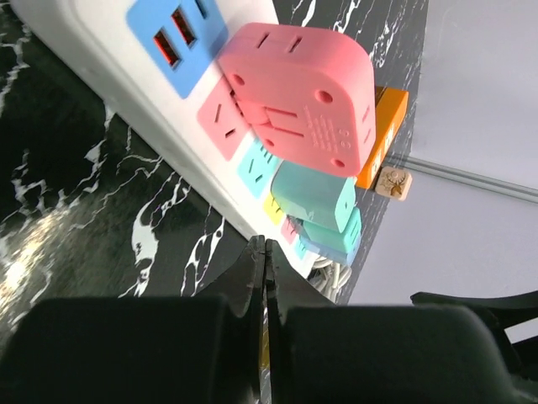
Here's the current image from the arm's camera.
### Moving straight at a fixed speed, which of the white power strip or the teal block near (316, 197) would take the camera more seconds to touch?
the teal block

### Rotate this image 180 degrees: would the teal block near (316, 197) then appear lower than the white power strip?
no

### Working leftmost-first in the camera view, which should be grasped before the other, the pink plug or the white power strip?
the white power strip

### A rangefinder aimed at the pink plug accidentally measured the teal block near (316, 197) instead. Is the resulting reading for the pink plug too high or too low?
too high

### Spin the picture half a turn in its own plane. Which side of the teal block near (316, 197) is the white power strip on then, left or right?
right

